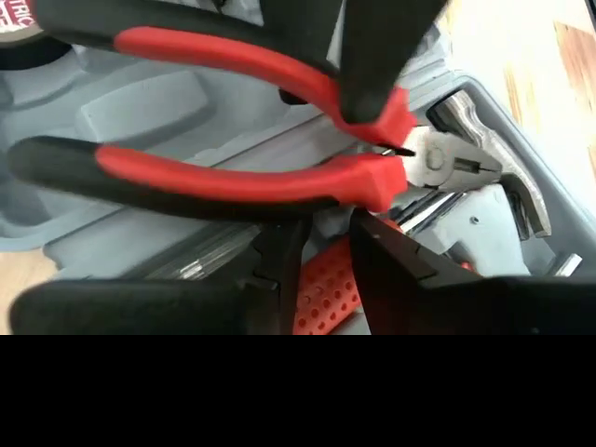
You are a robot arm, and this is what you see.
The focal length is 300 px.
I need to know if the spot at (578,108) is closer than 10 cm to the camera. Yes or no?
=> No.
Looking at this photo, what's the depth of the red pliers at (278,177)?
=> That's 9.3 cm.
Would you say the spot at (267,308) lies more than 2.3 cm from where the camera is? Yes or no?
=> Yes.
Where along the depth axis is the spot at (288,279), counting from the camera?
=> Approximately 6.7 cm.
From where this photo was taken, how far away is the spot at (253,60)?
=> Around 7.6 cm.
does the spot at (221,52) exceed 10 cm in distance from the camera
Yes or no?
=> No.
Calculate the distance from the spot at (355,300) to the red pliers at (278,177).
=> My estimate is 5.2 cm.
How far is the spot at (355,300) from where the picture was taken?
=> Maybe 10.6 cm.
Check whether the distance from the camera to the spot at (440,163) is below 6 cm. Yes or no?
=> No.
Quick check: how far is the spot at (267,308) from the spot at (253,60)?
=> approx 5.8 cm
